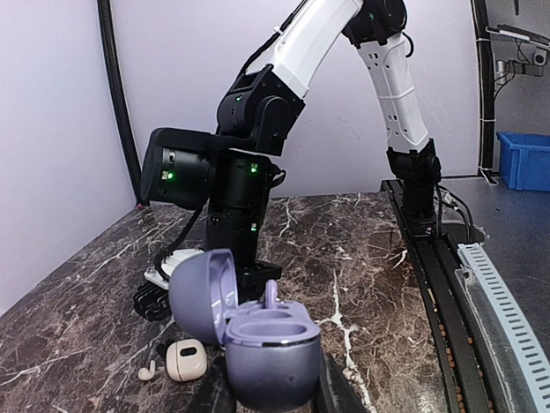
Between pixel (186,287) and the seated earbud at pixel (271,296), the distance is 0.031 m.
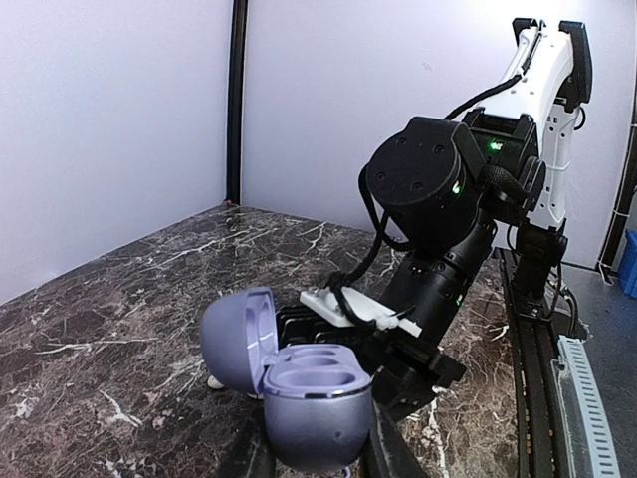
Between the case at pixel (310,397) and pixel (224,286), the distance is 0.465 m.
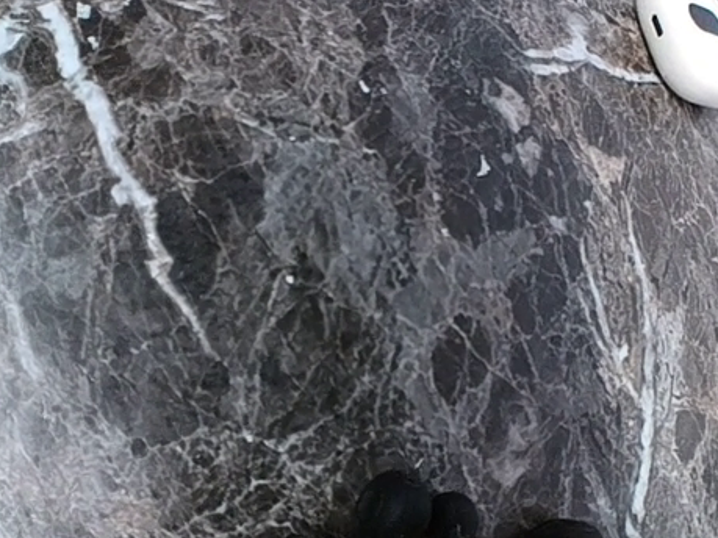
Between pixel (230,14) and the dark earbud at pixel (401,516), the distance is 0.119 m.
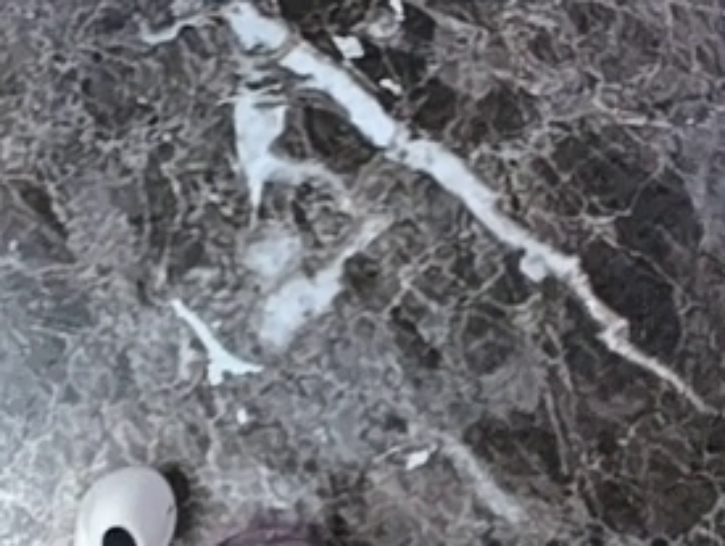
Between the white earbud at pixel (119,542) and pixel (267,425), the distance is 0.030 m.
